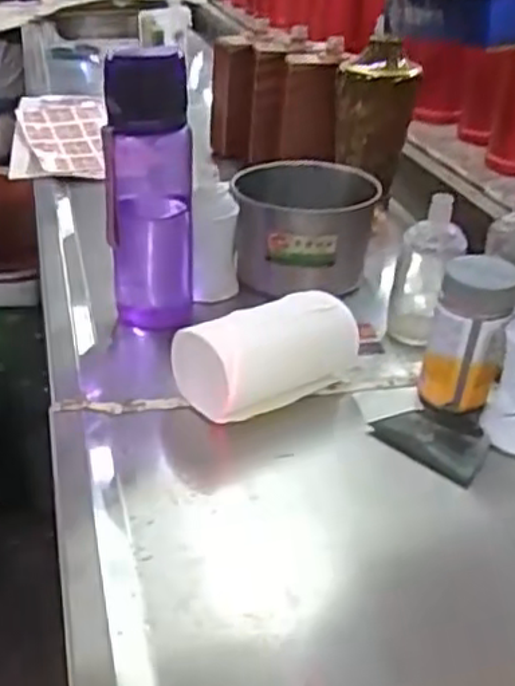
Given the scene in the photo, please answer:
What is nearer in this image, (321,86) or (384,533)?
(384,533)

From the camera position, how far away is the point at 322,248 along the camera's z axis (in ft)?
2.454

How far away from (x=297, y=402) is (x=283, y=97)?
0.543m

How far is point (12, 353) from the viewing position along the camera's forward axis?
6.821 ft

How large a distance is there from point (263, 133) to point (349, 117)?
0.638 feet

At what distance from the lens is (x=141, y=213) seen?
69.0cm

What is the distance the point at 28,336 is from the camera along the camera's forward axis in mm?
2042

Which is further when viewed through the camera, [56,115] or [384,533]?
[56,115]

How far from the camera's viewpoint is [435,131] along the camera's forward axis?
3.921 feet

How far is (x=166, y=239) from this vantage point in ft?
2.330

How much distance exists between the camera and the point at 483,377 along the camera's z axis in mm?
609

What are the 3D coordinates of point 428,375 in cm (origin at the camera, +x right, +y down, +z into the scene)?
(12.8, 2.6, 63.1)

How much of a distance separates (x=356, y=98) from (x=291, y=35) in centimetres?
22.4

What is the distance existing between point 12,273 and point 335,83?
0.761 metres

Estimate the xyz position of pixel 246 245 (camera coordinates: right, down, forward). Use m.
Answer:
(-0.013, -0.091, 0.776)

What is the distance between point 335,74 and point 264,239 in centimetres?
30.5

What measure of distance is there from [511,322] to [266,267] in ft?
0.872

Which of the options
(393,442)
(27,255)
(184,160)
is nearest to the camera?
(393,442)

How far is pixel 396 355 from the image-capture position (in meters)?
0.711

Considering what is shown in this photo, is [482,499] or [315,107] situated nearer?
[482,499]

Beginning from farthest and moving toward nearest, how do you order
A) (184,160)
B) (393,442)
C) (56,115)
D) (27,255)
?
(27,255) → (56,115) → (184,160) → (393,442)

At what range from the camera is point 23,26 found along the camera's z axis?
2097 mm

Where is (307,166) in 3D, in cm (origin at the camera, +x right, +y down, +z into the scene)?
(4.8, -17.5, 83.4)
